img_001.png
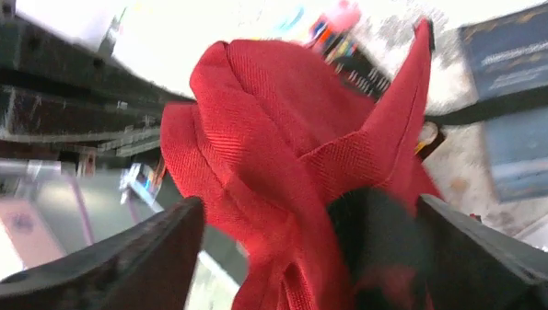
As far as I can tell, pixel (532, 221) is 422 millimetres from the camera.
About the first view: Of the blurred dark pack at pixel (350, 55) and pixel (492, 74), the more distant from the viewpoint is the blurred dark pack at pixel (350, 55).
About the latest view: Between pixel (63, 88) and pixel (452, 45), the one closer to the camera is pixel (63, 88).
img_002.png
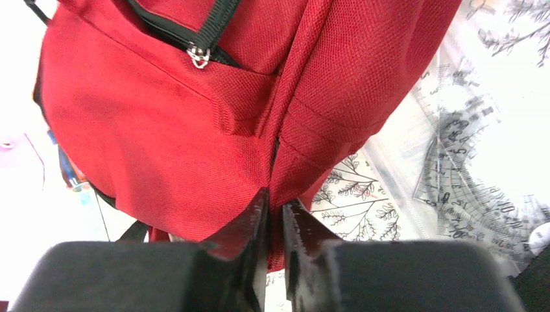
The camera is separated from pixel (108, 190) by 219 millimetres.
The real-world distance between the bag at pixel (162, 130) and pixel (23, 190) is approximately 587 millimetres.
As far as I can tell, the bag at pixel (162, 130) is 176 millimetres from the camera.
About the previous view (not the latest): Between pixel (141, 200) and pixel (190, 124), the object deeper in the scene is pixel (141, 200).
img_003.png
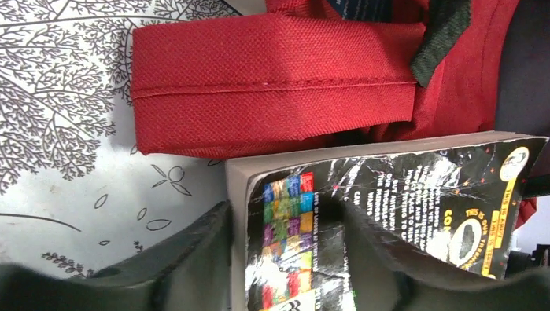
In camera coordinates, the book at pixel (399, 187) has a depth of 151 millimetres.
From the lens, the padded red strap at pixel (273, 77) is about 115 millimetres away.
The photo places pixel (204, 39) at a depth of 115 millimetres.
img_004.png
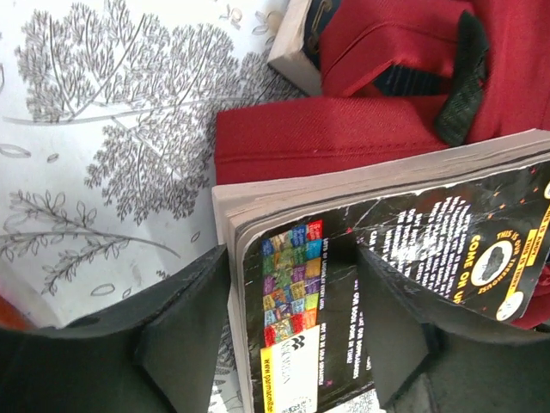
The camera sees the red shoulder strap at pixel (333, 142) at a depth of 159 millimetres.
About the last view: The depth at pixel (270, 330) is 147 millimetres.
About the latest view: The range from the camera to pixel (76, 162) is 142 millimetres.
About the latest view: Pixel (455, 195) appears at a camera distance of 157 millimetres.
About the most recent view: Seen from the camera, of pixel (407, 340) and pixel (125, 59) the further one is pixel (125, 59).
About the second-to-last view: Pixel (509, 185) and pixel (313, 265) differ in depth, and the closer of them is pixel (313, 265).
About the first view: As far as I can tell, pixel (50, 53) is 197 millimetres from the camera.
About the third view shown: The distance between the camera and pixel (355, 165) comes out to 136 millimetres.
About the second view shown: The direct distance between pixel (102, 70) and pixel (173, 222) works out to 114 millimetres.
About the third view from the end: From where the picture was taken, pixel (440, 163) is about 160 millimetres away.
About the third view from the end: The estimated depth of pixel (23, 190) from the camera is 557 millimetres.
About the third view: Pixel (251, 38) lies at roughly 113 millimetres from the camera.
